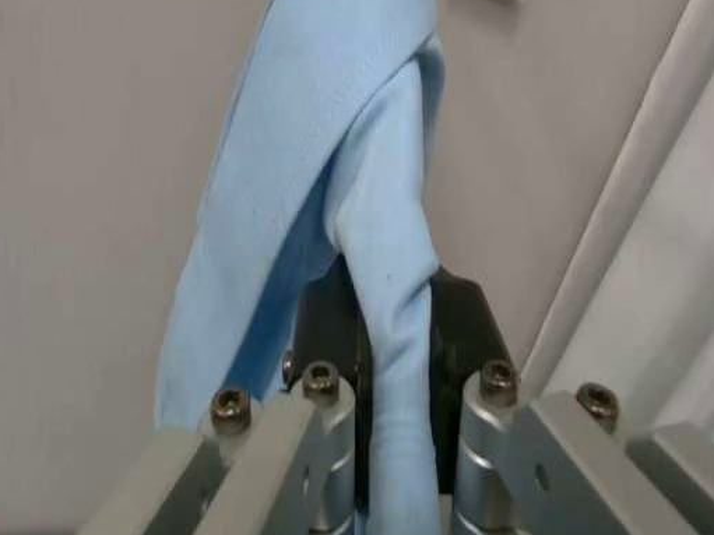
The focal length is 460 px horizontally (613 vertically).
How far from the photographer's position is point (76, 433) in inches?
16.81

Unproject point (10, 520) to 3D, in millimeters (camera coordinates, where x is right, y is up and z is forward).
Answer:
(-350, -192, 433)

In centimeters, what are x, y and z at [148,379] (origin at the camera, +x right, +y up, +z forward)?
(-20.5, -8.2, 43.4)

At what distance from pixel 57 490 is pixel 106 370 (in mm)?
121

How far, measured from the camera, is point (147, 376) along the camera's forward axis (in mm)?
433

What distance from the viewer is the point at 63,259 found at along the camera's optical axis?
370 mm

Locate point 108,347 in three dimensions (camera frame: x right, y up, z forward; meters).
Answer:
(-0.232, -0.055, 0.409)

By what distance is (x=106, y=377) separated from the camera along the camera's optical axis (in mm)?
419

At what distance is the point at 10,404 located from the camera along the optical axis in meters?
0.396

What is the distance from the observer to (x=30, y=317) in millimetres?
376

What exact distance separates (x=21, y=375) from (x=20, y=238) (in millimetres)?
101

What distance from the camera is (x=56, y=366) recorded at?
399mm

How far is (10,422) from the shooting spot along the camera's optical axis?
0.402 metres

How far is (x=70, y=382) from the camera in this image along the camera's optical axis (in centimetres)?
40.8

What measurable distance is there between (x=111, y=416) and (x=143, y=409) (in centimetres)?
3.0
